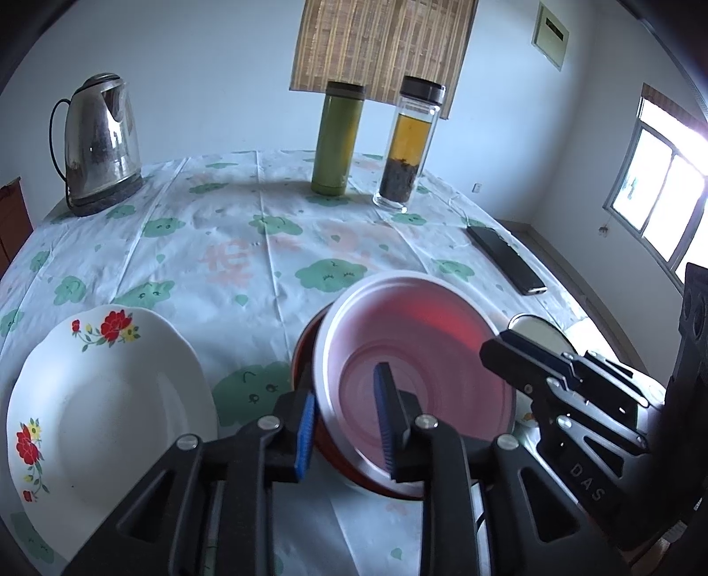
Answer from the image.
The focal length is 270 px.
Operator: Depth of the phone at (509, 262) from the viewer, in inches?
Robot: Around 14.2in
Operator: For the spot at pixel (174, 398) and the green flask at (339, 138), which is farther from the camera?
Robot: The green flask at (339, 138)
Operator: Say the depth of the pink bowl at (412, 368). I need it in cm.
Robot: Around 16.5cm
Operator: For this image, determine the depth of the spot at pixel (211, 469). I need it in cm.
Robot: Around 6.1cm
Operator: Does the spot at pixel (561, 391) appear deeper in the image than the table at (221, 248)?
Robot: No
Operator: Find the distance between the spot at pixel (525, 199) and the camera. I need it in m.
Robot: Around 2.386m
